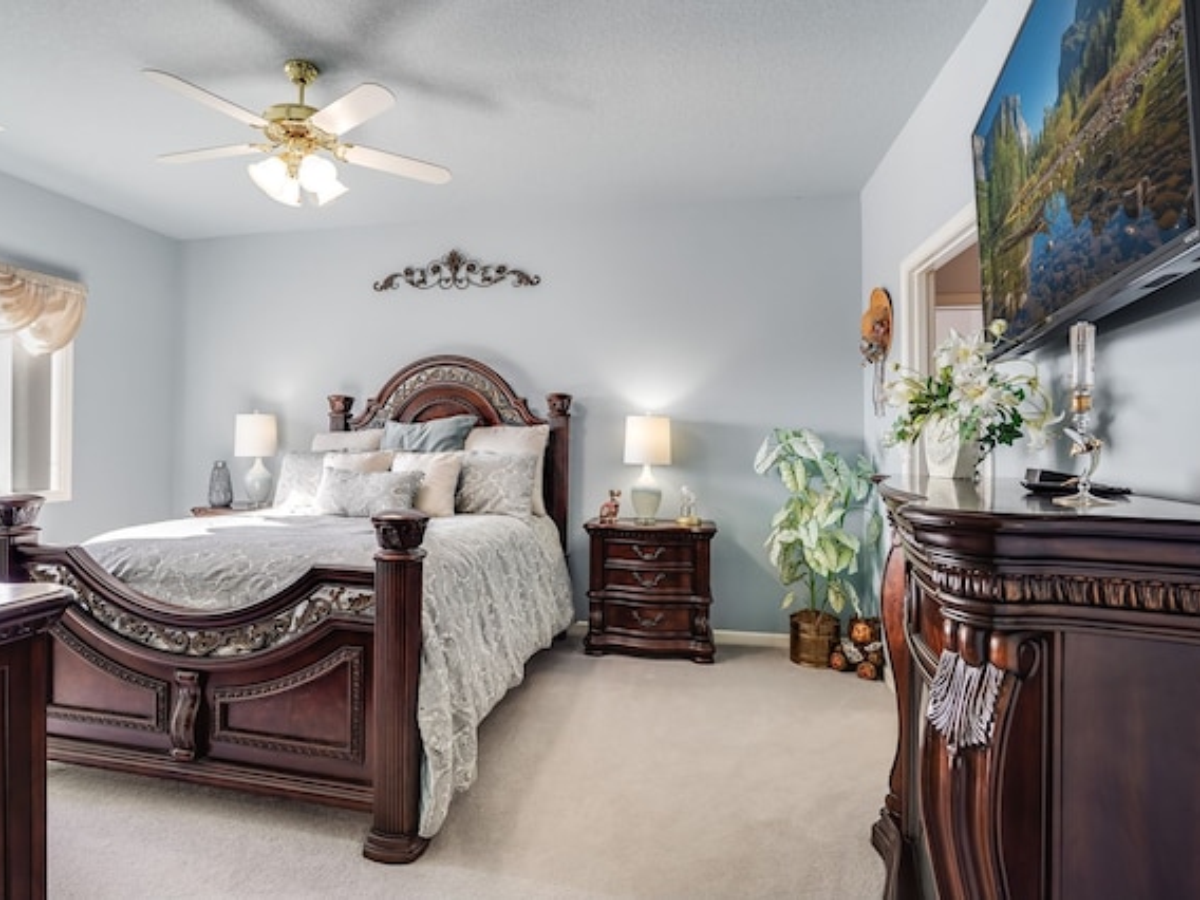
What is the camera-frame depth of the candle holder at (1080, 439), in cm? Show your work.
Edges: (1073, 388), (1089, 508)
True size across the view: about 19.1 cm
Size in the image = sqrt((1089 - 1073)^2 + (508 - 388)^2) = 121 px
Focal length: about 680 px
Depth = focal length * true size / size in the image = 680 * 19.1 / 121 = 107.3 cm
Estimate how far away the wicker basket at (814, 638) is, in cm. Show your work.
Edges: (814, 609), (814, 667)
True size across the view: about 31.9 cm
Size in the image = 667 - 609 = 58 px
Depth = focal length * true size / size in the image = 680 * 31.9 / 58 = 374.0 cm
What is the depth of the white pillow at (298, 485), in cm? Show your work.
Edges: (304, 451), (292, 512)
True size across the view: about 36.0 cm
Size in the image = sqrt((304 - 292)^2 + (512 - 451)^2) = 62 px
Depth = focal length * true size / size in the image = 680 * 36.0 / 62 = 394.8 cm
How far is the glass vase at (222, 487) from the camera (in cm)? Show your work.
Edges: (220, 459), (220, 509)
True size across the view: about 33.5 cm
Size in the image = 509 - 459 = 50 px
Depth = focal length * true size / size in the image = 680 * 33.5 / 50 = 455.6 cm
